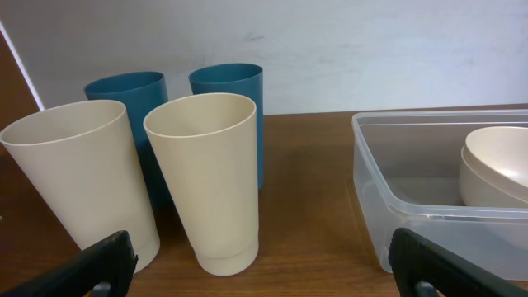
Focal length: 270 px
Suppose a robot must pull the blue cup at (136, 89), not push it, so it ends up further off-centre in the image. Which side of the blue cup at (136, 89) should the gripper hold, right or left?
left
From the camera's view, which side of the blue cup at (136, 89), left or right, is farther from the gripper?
left
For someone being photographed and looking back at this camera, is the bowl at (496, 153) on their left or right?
left
